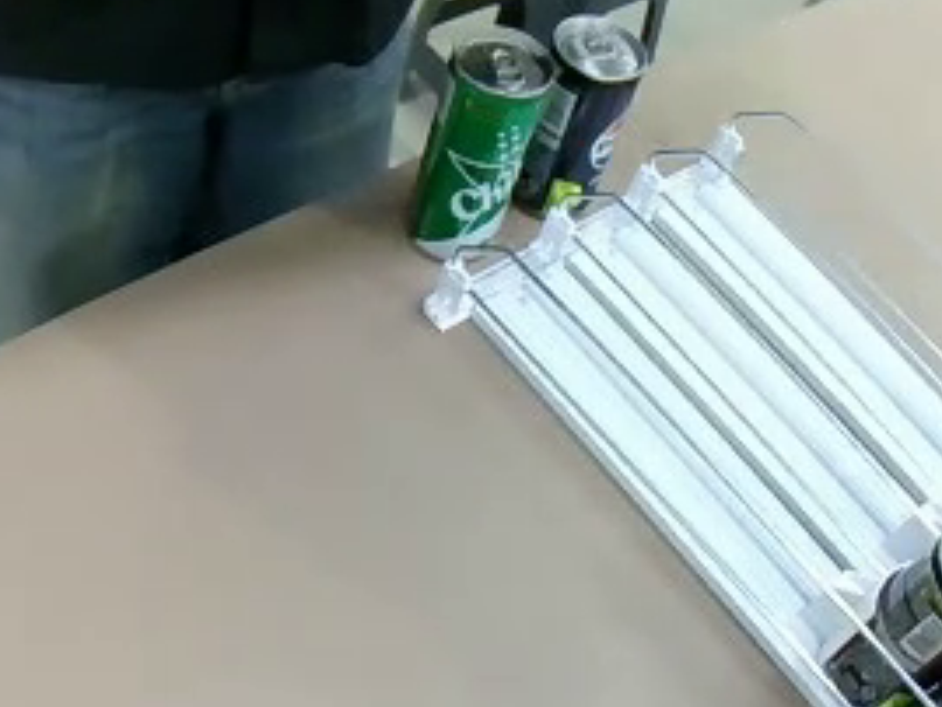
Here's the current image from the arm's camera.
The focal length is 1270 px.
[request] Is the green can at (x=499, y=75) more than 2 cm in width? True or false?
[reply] True
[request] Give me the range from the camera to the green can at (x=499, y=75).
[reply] 59.6 cm
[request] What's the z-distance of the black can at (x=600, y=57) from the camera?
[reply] 64.1 cm
